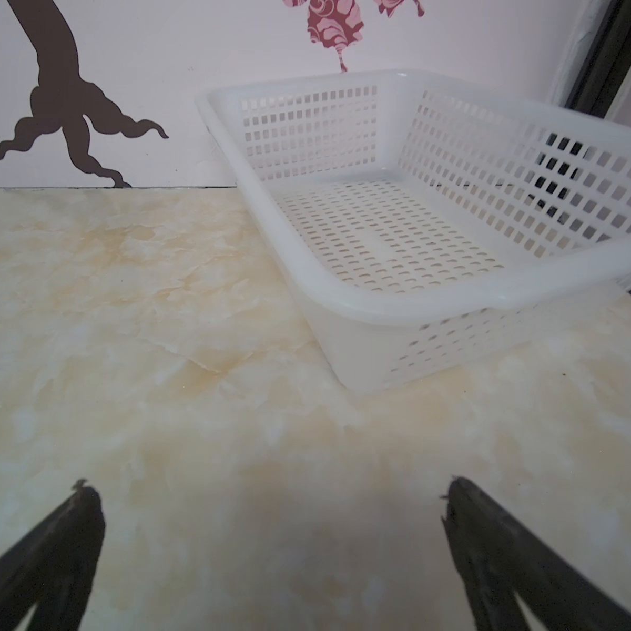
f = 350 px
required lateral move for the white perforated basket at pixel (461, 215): Right
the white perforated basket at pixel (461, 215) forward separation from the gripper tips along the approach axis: 30 centimetres
